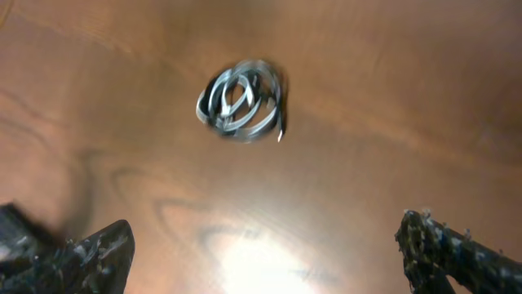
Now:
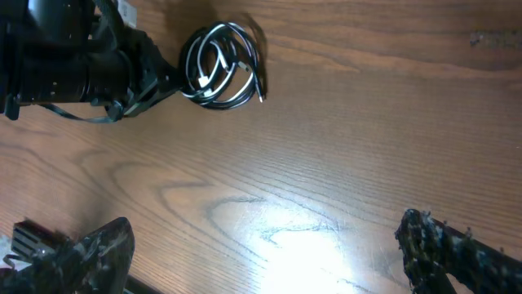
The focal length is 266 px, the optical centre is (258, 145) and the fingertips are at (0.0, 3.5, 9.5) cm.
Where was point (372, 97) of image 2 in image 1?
[381, 162]
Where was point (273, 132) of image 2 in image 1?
[283, 173]
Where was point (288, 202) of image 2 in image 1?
[284, 242]
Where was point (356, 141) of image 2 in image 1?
[359, 198]
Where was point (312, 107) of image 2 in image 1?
[323, 159]
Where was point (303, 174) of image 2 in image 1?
[304, 218]
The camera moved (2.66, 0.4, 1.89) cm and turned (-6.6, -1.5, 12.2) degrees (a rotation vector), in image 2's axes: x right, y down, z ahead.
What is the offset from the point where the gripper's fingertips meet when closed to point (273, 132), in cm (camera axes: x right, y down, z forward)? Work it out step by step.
Match in image 1: (283, 173)
Lens distortion: small
With the camera's turn undone = (283, 173) rotated by (6.6, 1.5, -12.2) degrees = (292, 136)
Disparity in x = 292 − 273 = 19 px
Pixels from centre = 292 − 258 = 34 px
Depth = (focal length × move right − pixels from centre × move ahead) / disparity = (266 × 2.66 − 34 × 1.89) / 19 = (707.56 − 64.26) / 19 = 643.3 / 19 = 33.9 cm
Right of the camera = (x − centre x) × depth / focal length = (273 − 258) × 33.9 / 266 = 1.9 cm
Down from the camera = (y − centre y) × depth / focal length = (132 − 145) × 33.9 / 266 = -1.7 cm
Offset = (right, down, depth) − fingertips = (1.9, -1.7, 33.9) − (0.0, 3.5, 9.5) = (1.9, -5.2, 24.4) cm
Between the fingers? no
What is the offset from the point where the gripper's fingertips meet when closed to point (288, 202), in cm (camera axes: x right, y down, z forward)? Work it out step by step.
Match in image 1: (284, 242)
Lens distortion: small
With the camera's turn undone = (284, 242) rotated by (6.6, 1.5, -12.2) degrees = (306, 201)
Disparity in x = 306 − 288 = 18 px
Pixels from centre = 306 − 258 = 48 px
Depth = (focal length × move right − pixels from centre × move ahead) / disparity = (266 × 2.66 − 48 × 1.89) / 18 = (707.56 − 90.72) / 18 = 616.84 / 18 = 34.3 cm
Right of the camera = (x − centre x) × depth / focal length = (288 − 258) × 34.3 / 266 = 3.9 cm
Down from the camera = (y − centre y) × depth / focal length = (202 − 145) × 34.3 / 266 = 7.3 cm
Offset = (right, down, depth) − fingertips = (3.9, 7.3, 34.3) − (0.0, 3.5, 9.5) = (3.9, 3.8, 24.8) cm
Between the fingers? no
